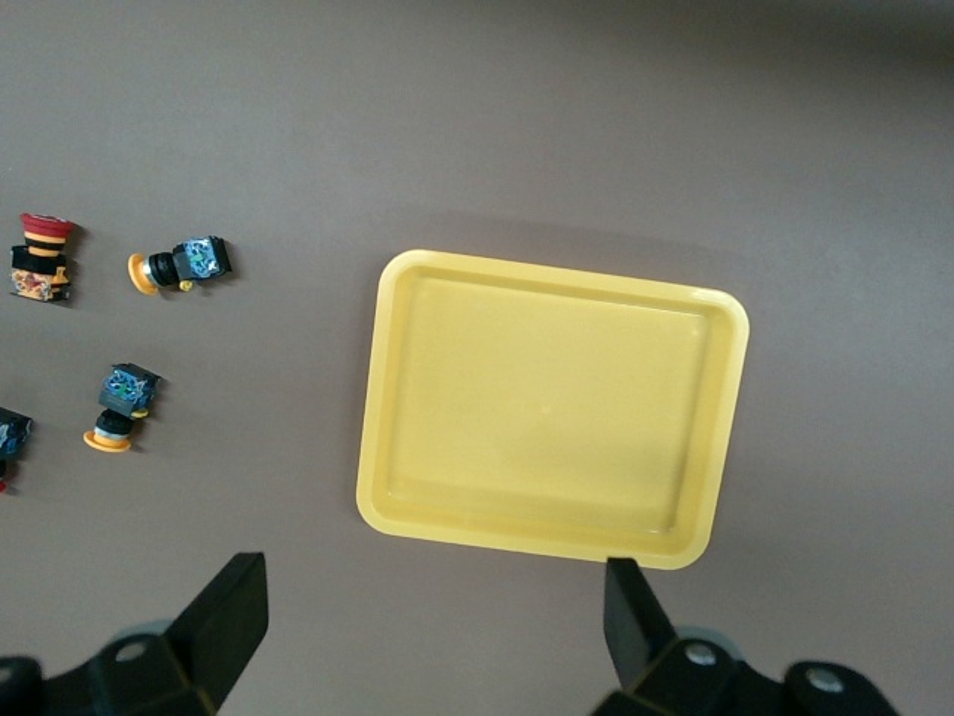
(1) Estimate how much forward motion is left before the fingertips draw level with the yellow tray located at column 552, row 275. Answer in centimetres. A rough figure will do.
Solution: 36
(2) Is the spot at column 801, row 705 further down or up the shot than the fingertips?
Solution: down
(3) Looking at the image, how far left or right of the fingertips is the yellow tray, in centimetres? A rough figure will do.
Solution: 8 right
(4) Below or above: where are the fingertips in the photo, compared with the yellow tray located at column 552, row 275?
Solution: below
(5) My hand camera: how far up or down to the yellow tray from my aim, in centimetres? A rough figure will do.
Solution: 9 up
